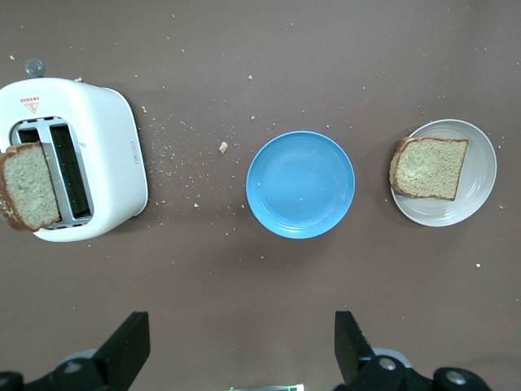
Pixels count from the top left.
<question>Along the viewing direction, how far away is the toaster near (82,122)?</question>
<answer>40.9 centimeters.</answer>
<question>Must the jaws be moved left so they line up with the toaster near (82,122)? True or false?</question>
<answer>True.</answer>
